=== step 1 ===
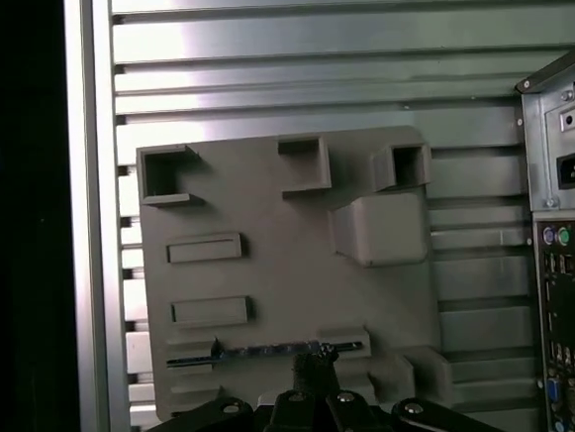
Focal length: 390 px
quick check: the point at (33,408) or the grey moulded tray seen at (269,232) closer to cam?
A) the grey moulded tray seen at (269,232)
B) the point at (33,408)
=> A)
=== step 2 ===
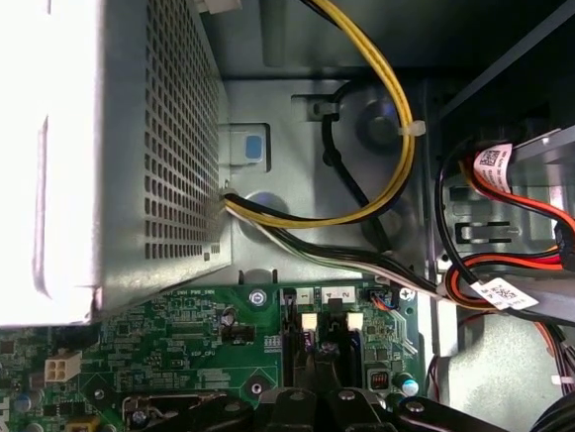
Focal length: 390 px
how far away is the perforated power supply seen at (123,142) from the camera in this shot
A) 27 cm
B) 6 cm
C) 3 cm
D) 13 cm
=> B)
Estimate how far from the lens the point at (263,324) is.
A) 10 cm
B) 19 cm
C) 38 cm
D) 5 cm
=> B)
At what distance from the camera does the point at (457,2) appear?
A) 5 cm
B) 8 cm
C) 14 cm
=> C)
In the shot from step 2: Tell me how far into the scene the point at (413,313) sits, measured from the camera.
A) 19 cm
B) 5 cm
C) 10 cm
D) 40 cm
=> A)
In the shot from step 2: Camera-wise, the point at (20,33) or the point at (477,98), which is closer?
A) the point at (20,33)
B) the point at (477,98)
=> A)
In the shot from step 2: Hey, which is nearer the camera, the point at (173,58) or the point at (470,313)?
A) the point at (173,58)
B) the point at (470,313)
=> A)
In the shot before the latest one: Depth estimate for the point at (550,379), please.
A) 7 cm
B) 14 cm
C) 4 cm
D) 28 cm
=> D)
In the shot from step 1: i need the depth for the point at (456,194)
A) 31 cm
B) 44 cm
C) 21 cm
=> A)
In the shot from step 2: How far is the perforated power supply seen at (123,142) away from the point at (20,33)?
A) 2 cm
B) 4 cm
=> A)
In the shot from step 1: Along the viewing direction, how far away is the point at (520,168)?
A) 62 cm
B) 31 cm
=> B)
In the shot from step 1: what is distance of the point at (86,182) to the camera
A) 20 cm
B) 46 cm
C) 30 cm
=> C)
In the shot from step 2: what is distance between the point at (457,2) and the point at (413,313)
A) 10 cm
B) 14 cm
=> B)
